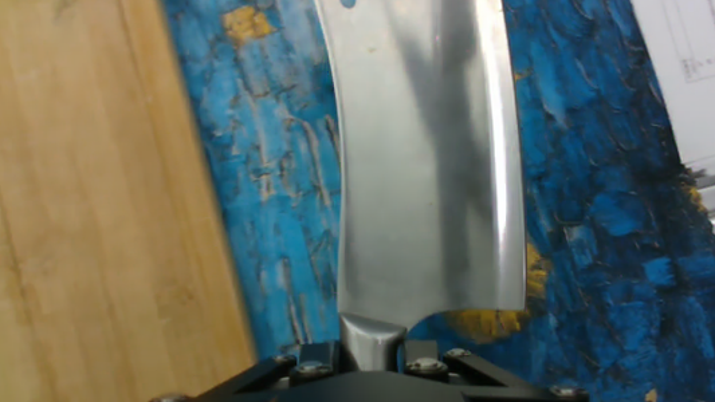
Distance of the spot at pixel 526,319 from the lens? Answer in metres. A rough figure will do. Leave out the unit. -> 0.32
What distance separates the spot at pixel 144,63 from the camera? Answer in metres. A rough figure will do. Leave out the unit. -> 0.31
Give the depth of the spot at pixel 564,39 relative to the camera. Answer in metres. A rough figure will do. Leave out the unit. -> 0.32
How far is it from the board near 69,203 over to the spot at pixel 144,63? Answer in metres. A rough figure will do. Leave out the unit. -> 0.08
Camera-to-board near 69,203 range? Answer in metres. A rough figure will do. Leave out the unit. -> 0.30
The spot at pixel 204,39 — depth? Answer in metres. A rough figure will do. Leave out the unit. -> 0.32
